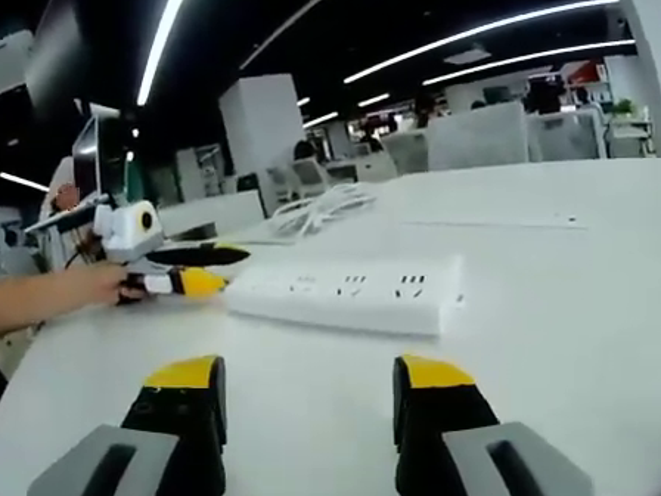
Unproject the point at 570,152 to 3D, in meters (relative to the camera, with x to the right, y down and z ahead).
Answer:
(1.276, -0.470, 1.237)

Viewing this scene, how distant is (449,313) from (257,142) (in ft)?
16.14

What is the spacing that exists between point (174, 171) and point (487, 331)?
5866 mm

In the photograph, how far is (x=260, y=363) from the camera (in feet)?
0.68

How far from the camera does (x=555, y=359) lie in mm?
132

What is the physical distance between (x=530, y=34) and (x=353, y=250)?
620.0 centimetres

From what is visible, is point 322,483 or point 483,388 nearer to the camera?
point 322,483

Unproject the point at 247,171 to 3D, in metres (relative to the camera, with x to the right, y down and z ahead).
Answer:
(-1.408, -1.285, 5.071)

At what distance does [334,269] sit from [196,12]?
3.71 meters

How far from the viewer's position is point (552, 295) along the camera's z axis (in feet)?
0.61

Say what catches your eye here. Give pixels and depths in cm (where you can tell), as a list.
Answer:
- power strip (347, 294): 22.4 cm
- coiled cord (310, 211)

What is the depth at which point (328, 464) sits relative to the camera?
11.6 cm

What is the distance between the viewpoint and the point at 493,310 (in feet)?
0.65

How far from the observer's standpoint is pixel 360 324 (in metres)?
0.21

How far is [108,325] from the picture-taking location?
31.9 centimetres

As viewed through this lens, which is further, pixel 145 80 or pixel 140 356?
pixel 145 80

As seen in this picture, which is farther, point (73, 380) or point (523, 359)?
point (73, 380)

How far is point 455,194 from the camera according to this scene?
1.956 ft
